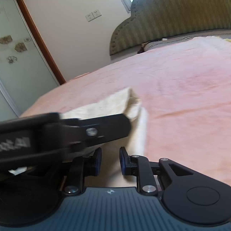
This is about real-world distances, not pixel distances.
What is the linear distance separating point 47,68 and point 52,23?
1.972 feet

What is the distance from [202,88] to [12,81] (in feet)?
4.609

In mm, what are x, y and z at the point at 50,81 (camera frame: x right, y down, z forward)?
(-812, -434, 1497)

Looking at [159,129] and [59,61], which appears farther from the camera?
[59,61]

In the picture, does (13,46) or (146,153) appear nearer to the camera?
(146,153)

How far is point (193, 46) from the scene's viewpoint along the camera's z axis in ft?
1.539

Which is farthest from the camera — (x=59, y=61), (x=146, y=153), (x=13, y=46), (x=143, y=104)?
(x=59, y=61)

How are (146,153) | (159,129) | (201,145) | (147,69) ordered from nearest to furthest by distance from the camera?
1. (201,145)
2. (146,153)
3. (159,129)
4. (147,69)

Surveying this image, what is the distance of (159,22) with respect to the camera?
1057 mm

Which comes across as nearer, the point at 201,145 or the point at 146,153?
the point at 201,145

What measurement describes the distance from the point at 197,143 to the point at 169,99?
0.125m

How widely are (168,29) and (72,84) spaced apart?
3.710 feet

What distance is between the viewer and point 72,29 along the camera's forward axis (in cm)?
125.4

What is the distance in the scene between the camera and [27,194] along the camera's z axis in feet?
0.141

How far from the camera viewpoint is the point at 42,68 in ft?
4.586

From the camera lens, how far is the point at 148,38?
1.183 m

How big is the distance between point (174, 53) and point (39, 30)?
1.689 metres

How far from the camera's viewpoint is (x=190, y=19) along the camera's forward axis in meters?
0.956

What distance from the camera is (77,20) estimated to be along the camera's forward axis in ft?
3.898

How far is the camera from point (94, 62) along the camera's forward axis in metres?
1.474

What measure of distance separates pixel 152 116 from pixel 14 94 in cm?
127.2

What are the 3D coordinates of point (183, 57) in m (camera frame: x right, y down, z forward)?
(0.246, -0.212, 0.404)

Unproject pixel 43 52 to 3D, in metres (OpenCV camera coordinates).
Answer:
(-0.920, -0.821, 1.404)
